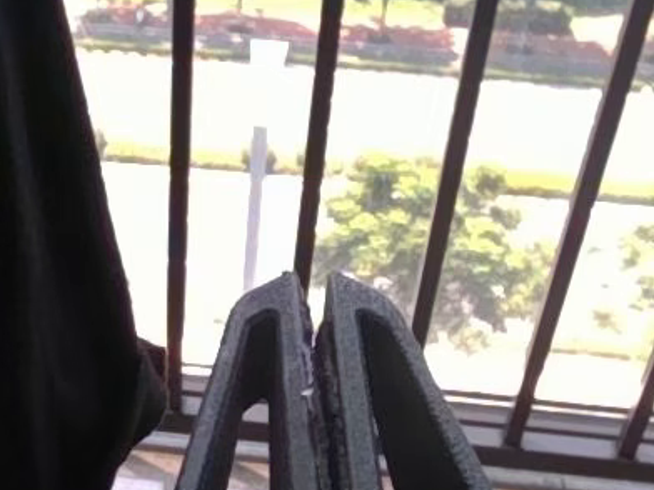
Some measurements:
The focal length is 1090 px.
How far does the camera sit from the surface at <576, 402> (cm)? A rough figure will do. 124 centimeters.
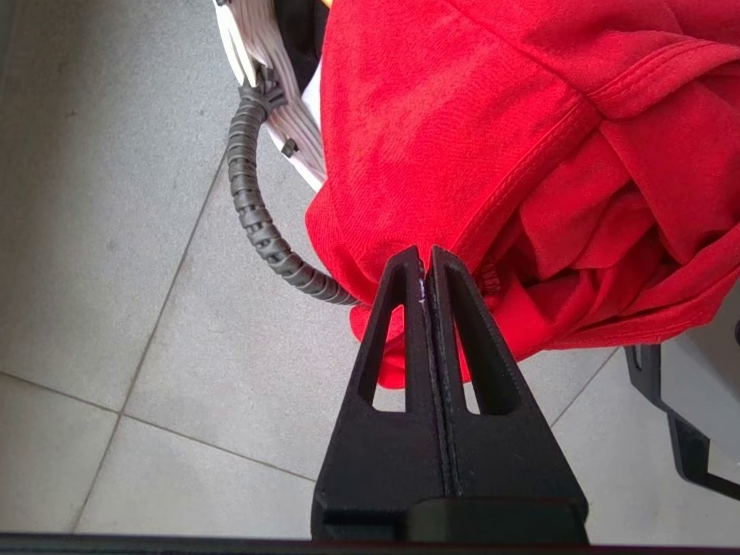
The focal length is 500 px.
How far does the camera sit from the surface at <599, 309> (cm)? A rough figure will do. 23 centimeters.
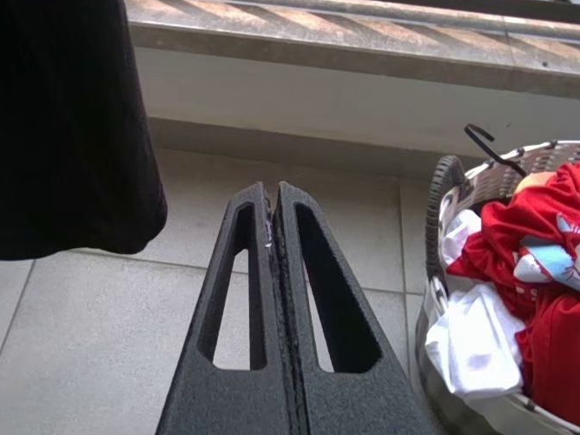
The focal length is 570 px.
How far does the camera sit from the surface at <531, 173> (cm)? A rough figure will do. 68 centimeters.
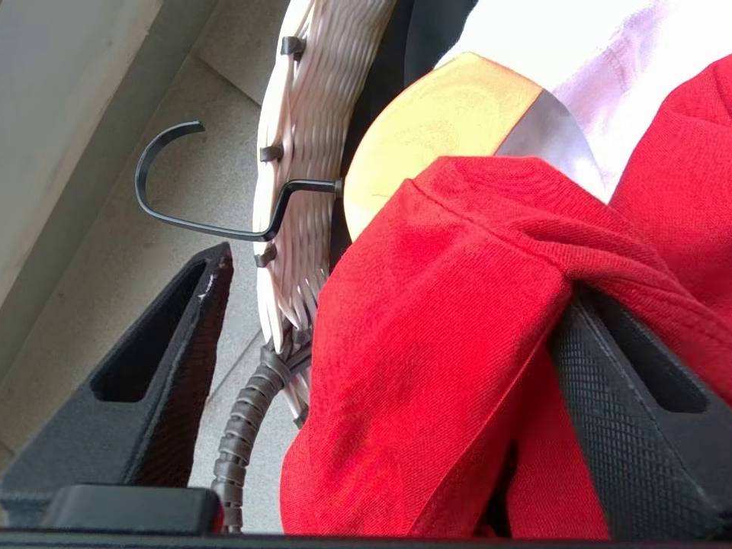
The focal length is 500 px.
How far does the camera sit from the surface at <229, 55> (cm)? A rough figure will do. 52 centimeters.
